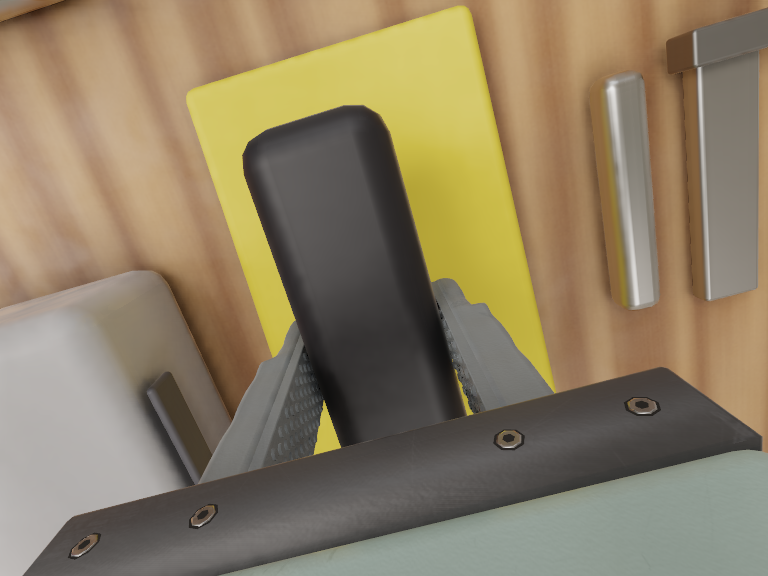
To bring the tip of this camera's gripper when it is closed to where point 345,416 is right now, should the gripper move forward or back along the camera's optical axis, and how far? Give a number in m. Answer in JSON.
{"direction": "back", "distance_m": 0.038}

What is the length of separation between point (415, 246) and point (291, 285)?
0.140 feet

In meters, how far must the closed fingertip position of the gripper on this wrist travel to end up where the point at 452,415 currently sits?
0.054

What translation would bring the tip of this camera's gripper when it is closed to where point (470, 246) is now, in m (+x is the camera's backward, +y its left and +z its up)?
(-0.049, -0.051, 0.038)

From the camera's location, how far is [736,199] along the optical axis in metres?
0.247

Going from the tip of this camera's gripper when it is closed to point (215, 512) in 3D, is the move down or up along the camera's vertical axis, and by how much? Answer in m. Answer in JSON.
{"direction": "down", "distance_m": 0.021}

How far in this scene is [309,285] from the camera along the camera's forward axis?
13.5 centimetres

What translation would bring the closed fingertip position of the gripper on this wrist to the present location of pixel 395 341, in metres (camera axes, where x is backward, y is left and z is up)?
(0.046, -0.006, -0.003)

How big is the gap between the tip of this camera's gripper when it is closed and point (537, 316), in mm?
107

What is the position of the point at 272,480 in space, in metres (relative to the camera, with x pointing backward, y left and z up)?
(-0.071, 0.019, -0.033)

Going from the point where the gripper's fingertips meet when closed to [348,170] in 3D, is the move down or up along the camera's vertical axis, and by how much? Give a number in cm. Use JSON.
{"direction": "up", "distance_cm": 5.1}

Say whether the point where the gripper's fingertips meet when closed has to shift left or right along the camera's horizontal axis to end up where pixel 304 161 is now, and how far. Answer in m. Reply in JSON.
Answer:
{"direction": "left", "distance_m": 0.022}

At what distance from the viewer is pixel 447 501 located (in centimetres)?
5.7

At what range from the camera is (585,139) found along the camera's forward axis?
0.248m

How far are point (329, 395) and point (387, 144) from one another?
86 mm

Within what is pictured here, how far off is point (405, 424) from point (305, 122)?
10.5 cm

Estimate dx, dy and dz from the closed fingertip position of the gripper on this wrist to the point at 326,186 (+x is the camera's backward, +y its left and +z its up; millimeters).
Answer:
(57, 15, 46)

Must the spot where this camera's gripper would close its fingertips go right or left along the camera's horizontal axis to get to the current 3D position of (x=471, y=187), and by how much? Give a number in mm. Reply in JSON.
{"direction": "right", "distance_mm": 50}

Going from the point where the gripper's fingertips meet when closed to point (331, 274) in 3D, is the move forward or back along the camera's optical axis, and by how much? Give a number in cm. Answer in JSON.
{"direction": "back", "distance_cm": 5.1}

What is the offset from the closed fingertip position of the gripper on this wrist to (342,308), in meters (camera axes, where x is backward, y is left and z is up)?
(0.049, 0.011, 0.009)
